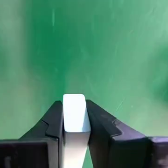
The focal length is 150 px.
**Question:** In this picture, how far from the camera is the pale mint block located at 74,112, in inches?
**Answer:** Roughly 3.5 in.

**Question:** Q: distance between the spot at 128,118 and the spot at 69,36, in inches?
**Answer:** Around 4.5 in.

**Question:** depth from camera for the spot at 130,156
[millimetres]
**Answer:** About 51 mm.

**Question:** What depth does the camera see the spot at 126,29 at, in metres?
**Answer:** The spot at 126,29 sits about 0.137 m away.

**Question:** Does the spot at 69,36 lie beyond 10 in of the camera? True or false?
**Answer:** false

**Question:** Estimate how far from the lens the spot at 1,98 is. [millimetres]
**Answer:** The depth is 127 mm.

